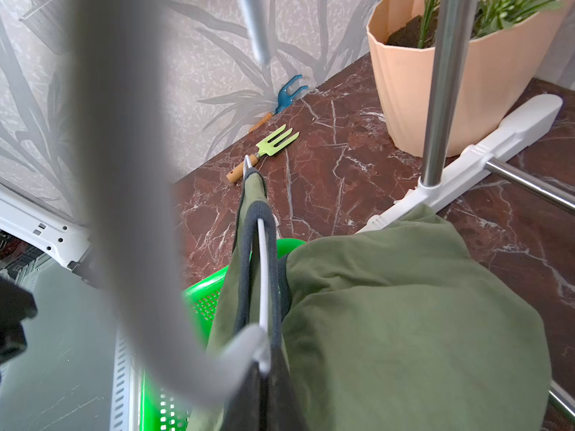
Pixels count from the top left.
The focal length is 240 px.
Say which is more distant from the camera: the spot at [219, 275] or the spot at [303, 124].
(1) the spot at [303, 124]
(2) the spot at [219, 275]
(1)
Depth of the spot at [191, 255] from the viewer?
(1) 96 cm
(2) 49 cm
(2)
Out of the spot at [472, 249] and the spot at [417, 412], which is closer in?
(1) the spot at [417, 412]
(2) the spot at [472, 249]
(1)
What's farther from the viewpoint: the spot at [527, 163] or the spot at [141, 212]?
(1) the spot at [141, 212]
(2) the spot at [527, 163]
(2)
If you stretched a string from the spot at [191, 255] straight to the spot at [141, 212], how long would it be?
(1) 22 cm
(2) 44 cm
(2)
